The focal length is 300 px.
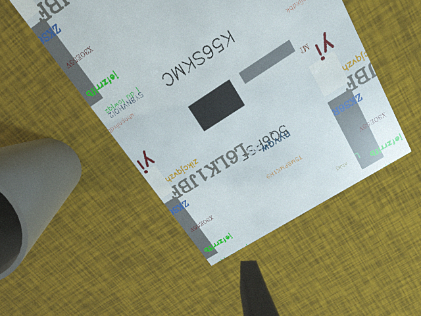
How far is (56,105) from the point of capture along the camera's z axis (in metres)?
0.24

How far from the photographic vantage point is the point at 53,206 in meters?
0.20

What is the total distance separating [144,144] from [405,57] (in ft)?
0.74

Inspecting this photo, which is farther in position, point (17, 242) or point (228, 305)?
point (228, 305)

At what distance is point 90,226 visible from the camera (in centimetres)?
27.6

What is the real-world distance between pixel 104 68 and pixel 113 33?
2.7cm

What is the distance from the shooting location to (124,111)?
24.7 cm

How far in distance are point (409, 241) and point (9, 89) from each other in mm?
383

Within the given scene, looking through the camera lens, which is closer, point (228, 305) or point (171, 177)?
point (171, 177)

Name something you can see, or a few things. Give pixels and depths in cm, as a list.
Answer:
- cup [31,193]: 17.2 cm

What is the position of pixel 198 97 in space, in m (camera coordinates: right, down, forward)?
(-0.009, -0.049, 0.246)

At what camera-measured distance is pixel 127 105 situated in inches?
9.66

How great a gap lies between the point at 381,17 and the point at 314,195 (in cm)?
15.4

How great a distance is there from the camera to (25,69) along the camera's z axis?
0.773ft

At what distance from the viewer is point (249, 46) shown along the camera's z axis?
0.23 meters

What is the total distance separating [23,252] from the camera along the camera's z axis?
0.16 meters

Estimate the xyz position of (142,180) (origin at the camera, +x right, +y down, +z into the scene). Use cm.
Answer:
(-6.0, 2.0, 26.5)

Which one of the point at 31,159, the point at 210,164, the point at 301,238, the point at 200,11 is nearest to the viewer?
the point at 31,159
